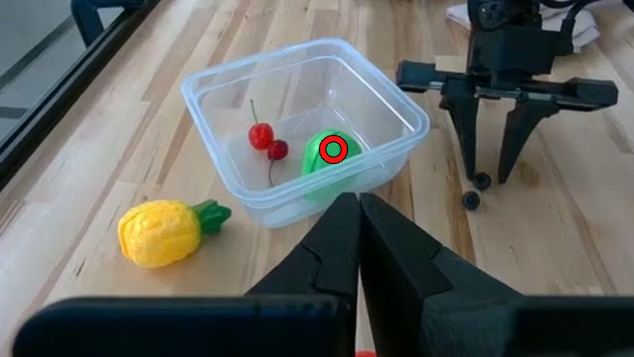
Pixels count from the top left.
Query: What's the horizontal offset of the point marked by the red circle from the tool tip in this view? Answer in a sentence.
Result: The sideways correction needed to align the end effector with the point marked by the red circle is 6 mm to the left.
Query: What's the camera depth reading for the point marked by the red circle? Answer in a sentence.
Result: The depth of the point marked by the red circle is 340 mm.
